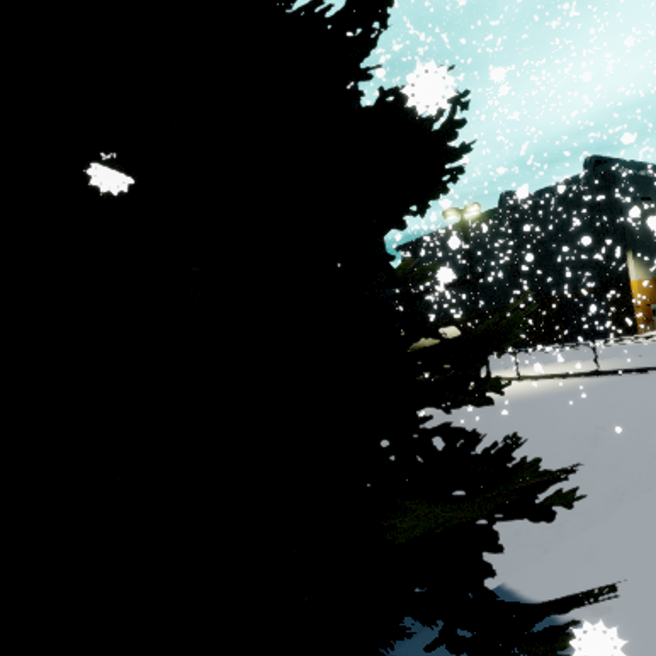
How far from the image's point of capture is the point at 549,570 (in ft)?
20.8

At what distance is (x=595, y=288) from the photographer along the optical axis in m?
49.6

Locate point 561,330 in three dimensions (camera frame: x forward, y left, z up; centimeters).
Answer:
(5327, -2435, -29)

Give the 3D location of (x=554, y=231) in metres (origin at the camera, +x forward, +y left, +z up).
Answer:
(52.88, -23.17, 9.62)

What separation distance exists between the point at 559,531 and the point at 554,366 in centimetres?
2633

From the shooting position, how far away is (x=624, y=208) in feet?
154

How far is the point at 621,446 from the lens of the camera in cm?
1180

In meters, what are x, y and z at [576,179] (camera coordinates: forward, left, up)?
(49.34, -23.68, 13.92)

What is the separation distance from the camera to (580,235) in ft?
166

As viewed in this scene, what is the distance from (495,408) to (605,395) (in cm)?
420

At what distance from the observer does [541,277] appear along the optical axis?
2157 inches

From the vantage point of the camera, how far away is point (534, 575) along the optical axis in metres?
6.32

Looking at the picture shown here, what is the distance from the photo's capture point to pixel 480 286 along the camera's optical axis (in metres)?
62.2

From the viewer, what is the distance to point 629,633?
4.71m

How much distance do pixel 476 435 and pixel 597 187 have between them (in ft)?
166
